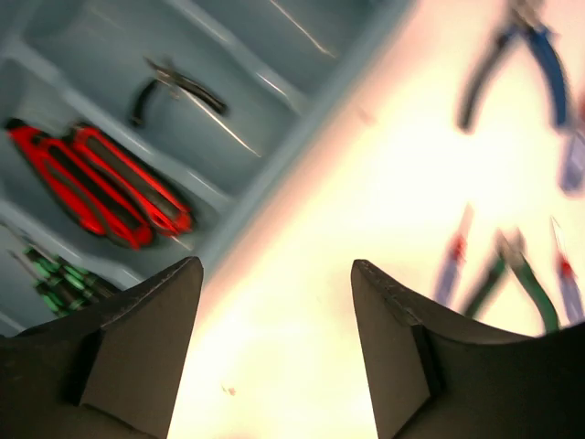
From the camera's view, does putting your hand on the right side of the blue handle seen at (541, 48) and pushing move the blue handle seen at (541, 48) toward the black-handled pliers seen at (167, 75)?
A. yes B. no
A
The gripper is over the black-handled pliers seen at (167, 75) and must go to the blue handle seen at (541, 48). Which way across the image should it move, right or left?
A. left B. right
B
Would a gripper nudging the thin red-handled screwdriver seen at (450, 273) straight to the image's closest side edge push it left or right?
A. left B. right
B
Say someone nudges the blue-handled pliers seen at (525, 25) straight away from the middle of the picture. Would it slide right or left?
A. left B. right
B
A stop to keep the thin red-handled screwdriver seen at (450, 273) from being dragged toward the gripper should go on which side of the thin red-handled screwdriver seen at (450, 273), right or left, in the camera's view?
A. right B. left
B
